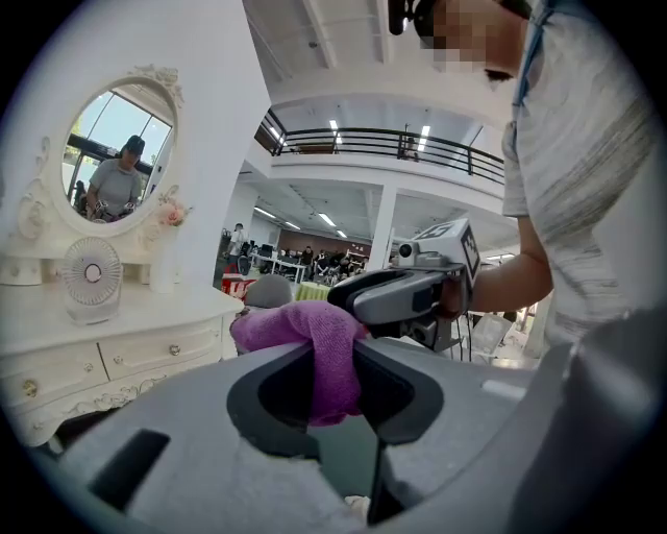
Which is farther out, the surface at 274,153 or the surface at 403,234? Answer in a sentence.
Of the surface at 274,153 and the surface at 403,234, the one with the larger depth is the surface at 403,234.
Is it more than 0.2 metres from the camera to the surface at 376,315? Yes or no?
No
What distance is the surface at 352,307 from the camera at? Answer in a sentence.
The depth at the surface at 352,307 is 0.12 metres.
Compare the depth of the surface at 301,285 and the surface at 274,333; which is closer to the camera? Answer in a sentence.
Between the surface at 301,285 and the surface at 274,333, the one more in the foreground is the surface at 274,333.
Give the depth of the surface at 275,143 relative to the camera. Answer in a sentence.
The surface at 275,143 is at a depth of 2.87 metres.
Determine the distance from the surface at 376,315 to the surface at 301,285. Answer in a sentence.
The straight-line distance between the surface at 376,315 and the surface at 301,285 is 2.90 metres.
